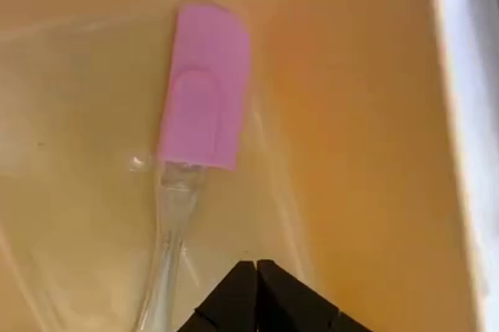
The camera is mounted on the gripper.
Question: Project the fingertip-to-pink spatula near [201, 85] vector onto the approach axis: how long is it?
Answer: 6.6 cm

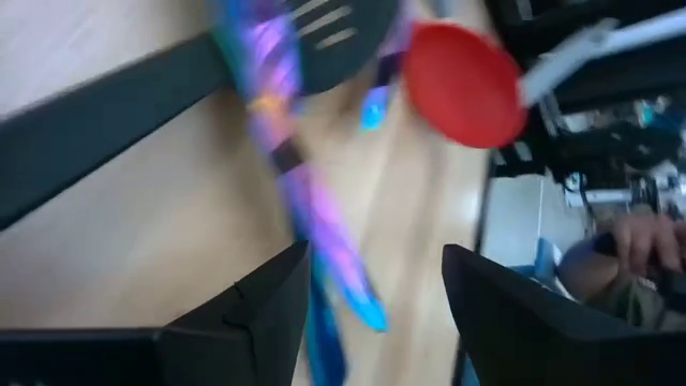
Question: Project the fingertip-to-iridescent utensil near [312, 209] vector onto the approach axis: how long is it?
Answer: 2.7 cm

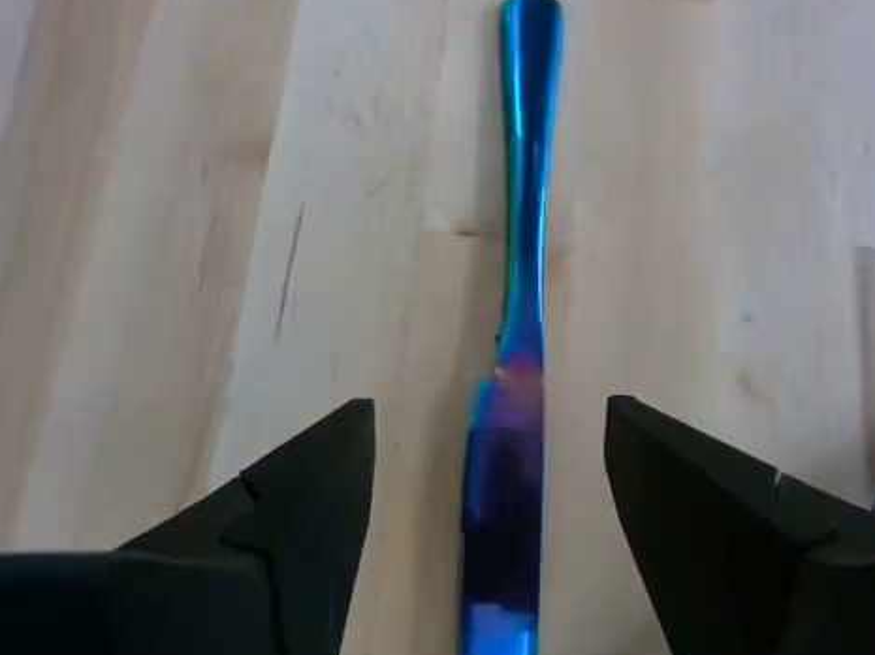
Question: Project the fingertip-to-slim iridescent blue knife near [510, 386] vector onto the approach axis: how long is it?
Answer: 5.1 cm

